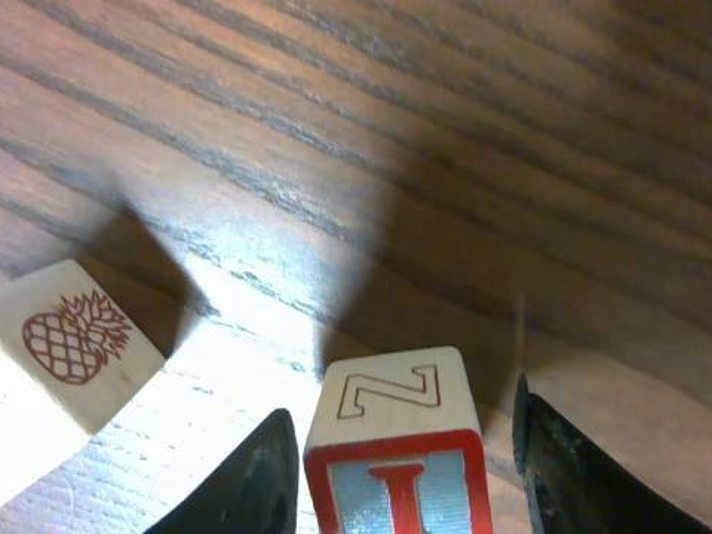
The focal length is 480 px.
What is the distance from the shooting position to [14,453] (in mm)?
85

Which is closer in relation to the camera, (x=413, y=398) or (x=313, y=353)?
(x=413, y=398)

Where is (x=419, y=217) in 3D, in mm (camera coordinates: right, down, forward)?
(13, -10, 97)

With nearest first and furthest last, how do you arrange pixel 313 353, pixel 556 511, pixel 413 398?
pixel 556 511, pixel 413 398, pixel 313 353

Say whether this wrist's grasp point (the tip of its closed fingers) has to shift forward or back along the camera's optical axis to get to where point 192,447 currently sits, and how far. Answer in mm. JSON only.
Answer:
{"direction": "forward", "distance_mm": 24}

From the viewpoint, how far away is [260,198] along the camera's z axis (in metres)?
0.099

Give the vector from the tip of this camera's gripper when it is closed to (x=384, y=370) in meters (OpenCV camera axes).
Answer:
(-0.001, -0.013, 0.004)

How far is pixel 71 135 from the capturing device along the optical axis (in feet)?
0.326

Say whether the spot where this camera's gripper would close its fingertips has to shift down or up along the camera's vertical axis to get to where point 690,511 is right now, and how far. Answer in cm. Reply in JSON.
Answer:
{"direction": "down", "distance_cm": 2.5}

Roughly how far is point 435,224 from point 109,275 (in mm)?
71

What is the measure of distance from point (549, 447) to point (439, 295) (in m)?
0.039

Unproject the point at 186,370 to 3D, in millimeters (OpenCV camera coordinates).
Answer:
(-38, 23, 112)

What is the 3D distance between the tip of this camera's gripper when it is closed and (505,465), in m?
0.035

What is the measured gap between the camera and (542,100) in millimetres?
88

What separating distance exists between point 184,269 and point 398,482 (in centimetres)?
6.1

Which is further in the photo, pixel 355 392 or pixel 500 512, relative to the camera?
pixel 500 512

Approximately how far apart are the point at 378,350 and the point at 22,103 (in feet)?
0.285

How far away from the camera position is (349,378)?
9.9cm

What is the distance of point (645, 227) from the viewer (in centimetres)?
9.3

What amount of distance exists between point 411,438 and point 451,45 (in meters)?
0.070

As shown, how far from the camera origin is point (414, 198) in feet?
0.316

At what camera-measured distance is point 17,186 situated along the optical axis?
0.339 ft

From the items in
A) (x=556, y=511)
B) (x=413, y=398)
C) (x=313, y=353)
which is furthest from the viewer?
(x=313, y=353)

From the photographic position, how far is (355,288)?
0.103 metres

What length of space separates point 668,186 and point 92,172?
11.6 cm

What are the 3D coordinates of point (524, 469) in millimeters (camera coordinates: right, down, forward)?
(28, 33, 77)

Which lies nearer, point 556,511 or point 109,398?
point 556,511
